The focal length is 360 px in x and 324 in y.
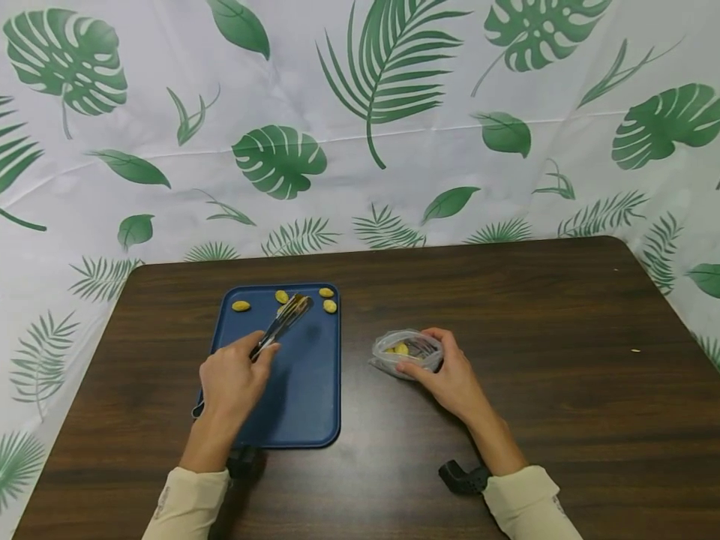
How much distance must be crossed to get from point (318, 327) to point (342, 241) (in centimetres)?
20.6

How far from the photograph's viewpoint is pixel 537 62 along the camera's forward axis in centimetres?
48.7

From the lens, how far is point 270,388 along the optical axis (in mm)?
562

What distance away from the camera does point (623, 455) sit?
500 mm

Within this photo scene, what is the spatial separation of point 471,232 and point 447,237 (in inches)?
1.85

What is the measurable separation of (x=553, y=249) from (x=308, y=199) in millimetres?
506

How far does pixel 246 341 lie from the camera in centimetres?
45.6

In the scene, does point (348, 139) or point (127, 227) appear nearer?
point (348, 139)

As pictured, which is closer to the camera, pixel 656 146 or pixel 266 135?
pixel 266 135

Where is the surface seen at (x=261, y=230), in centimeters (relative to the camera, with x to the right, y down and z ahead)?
(-19.3, -8.7, 69.4)

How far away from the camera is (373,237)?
0.725 meters

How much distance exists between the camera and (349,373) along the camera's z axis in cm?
57.6

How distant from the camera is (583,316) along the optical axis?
0.638m

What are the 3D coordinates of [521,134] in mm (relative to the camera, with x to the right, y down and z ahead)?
(248, -232, 567)

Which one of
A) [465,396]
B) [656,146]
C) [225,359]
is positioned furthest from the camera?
[656,146]

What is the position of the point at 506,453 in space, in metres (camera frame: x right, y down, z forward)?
(0.180, 0.251, 0.450)

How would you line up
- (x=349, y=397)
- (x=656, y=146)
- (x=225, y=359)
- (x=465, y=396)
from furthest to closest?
(x=656, y=146) → (x=349, y=397) → (x=465, y=396) → (x=225, y=359)

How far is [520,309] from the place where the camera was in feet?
2.143

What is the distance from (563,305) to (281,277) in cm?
52.5

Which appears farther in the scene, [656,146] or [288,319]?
[656,146]

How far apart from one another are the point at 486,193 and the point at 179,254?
62.1cm

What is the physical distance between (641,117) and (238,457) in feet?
2.591

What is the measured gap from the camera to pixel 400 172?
0.615 meters
